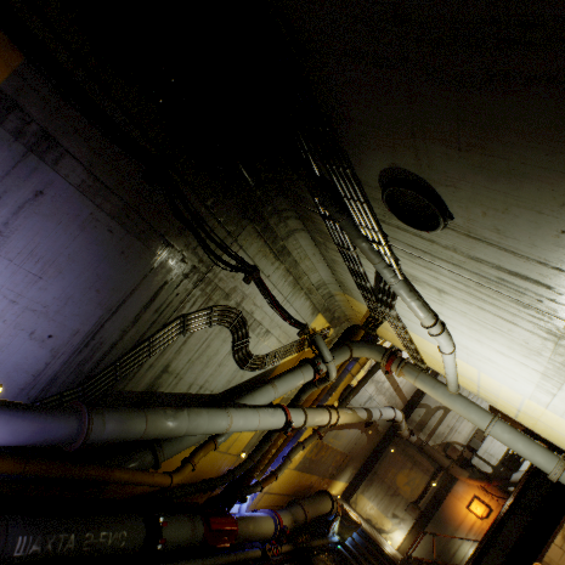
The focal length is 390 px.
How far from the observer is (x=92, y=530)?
623cm

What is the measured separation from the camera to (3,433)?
4.25 meters

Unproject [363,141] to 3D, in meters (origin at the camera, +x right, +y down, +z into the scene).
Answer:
(0.85, -1.48, 4.15)

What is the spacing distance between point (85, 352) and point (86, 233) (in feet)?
6.47

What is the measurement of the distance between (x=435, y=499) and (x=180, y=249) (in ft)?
62.7

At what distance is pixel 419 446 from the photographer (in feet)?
64.6

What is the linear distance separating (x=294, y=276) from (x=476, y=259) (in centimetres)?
478

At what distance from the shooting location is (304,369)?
395 inches

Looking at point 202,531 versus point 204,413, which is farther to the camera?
point 202,531

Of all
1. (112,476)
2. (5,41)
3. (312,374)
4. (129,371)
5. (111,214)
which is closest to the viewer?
(5,41)

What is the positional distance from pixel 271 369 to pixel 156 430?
14.3 ft

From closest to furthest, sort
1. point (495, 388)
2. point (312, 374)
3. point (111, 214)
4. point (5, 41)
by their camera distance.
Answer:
1. point (5, 41)
2. point (111, 214)
3. point (495, 388)
4. point (312, 374)

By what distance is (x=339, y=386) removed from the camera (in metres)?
13.8

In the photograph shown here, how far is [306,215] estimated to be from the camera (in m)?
7.14

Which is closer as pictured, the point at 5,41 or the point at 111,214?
the point at 5,41

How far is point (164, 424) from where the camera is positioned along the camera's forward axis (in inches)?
244

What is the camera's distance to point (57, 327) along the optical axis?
215 inches

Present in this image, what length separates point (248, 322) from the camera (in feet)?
27.9

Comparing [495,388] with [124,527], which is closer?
[124,527]

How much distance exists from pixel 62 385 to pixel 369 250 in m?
5.19

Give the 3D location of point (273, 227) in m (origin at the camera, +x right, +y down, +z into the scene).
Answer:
(-0.18, -1.08, 7.73)

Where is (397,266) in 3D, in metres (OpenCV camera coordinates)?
(1.77, -0.24, 6.04)

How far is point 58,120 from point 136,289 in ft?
8.60
